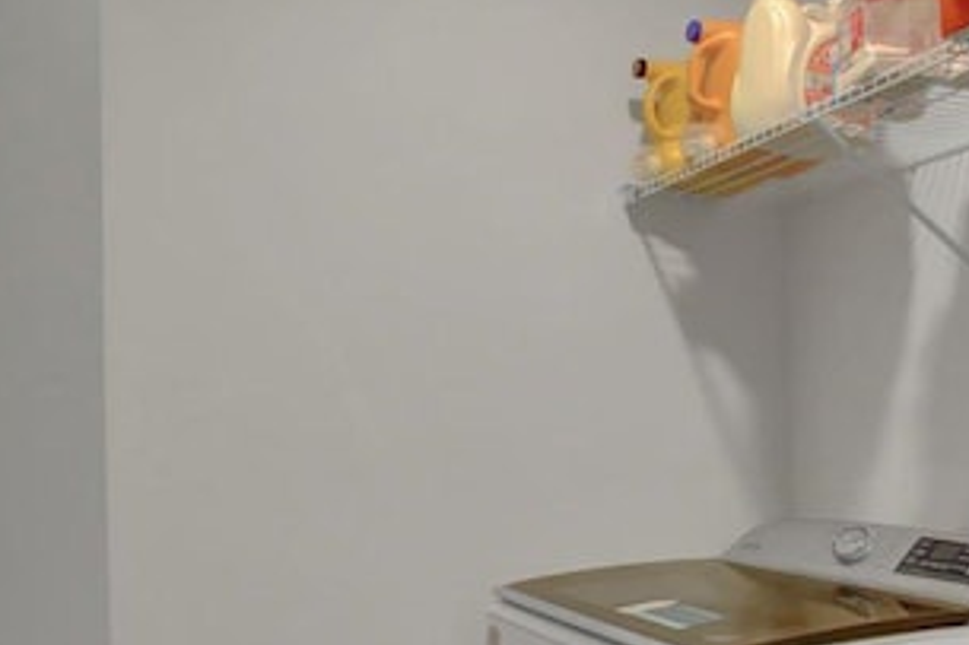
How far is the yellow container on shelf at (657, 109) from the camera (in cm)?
205.7
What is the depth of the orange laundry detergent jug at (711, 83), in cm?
194.7
